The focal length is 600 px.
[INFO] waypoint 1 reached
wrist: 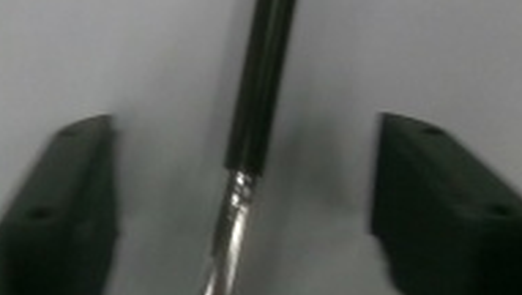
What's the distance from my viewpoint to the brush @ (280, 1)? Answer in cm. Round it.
11 centimetres
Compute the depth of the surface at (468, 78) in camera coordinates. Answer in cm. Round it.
12 centimetres
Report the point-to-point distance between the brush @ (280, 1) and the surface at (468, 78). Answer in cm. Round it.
4 centimetres
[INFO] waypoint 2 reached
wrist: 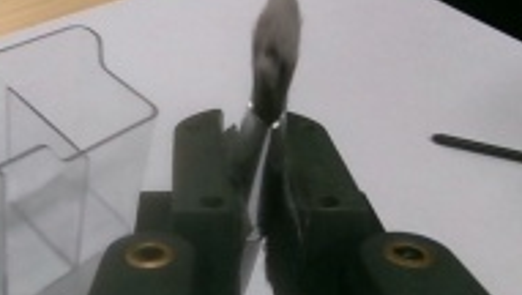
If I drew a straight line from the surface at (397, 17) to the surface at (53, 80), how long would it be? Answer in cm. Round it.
41 centimetres
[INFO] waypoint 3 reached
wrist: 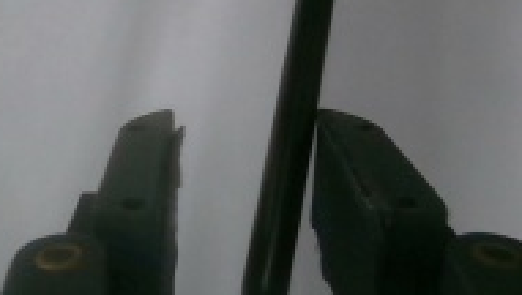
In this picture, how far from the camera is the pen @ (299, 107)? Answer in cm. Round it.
9 centimetres
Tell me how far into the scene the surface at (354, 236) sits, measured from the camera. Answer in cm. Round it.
8 centimetres
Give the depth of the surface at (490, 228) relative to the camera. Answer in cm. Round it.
18 centimetres
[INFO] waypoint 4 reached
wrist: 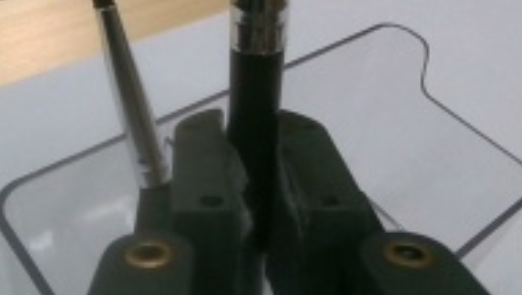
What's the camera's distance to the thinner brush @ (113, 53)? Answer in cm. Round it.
10 centimetres
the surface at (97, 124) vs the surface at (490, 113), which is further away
the surface at (490, 113)
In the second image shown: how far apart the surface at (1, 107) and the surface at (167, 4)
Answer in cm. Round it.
28 centimetres
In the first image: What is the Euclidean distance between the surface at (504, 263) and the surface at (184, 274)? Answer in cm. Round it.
6 centimetres
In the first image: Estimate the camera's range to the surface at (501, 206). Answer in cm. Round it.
7 centimetres
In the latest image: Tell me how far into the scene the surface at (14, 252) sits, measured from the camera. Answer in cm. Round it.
10 centimetres
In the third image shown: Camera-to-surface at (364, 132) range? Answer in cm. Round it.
10 centimetres
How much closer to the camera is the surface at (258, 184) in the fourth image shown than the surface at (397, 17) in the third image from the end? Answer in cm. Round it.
51 centimetres
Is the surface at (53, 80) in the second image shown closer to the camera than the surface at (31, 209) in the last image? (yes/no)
no
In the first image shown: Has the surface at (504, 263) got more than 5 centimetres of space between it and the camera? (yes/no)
yes
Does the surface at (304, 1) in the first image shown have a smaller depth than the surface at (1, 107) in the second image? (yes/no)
yes
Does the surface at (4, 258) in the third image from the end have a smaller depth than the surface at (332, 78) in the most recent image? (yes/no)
no
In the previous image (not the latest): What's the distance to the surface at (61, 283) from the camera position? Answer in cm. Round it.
6 centimetres
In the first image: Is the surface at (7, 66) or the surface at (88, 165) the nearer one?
the surface at (88, 165)
